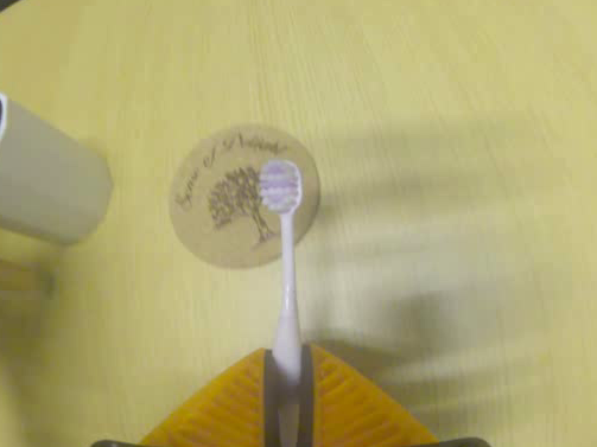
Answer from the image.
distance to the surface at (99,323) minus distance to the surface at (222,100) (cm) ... -3.4
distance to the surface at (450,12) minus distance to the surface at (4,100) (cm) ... 8.6
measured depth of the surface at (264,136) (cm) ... 20.5
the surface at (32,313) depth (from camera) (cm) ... 20.1
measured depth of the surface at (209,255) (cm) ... 18.9
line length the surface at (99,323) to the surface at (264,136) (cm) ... 14.9
